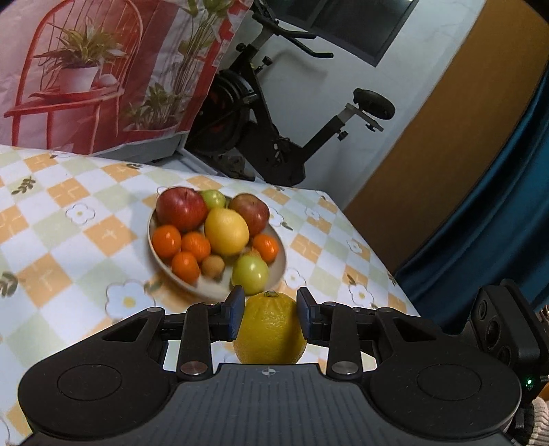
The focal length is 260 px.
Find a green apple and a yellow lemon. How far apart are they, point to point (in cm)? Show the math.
Green apple: pixel (250, 271), depth: about 29.2 cm
Yellow lemon: pixel (225, 230), depth: about 31.3 cm
Gap across the image: about 5.8 cm
Depth gap = 31.3 - 29.2 = 2.1 cm
Total distance = sqrt(gap across the image^2 + depth gap^2) = sqrt(5.8^2 + 2.1^2) = 6.2 cm
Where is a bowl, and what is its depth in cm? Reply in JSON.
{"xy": [208, 288], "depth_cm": 29.4}
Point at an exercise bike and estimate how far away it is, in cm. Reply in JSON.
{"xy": [223, 126], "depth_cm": 126.1}
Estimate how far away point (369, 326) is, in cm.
9.4
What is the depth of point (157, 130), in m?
1.025
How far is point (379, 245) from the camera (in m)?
0.907
